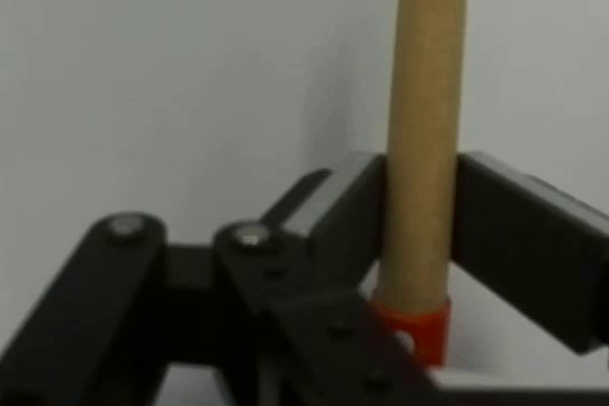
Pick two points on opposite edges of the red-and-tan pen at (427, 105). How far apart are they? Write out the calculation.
Real span ≈ 1.3 cm
Endpoints: (390, 103), (460, 107)
Span in the image = √((460 − 390)² + (107 − 103)²) = 70 px
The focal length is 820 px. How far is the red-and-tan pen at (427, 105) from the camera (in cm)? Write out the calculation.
Depth = focal length × real span / span in the image = 820 × 1.3 / 70 = 15.2 cm
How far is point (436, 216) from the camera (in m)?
0.152
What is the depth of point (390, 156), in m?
0.154
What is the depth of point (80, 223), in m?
0.247
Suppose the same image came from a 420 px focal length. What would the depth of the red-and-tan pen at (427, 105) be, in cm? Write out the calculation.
Depth = focal length × real span / span in the image = 420 × 1.3 / 70 = 7.8 cm
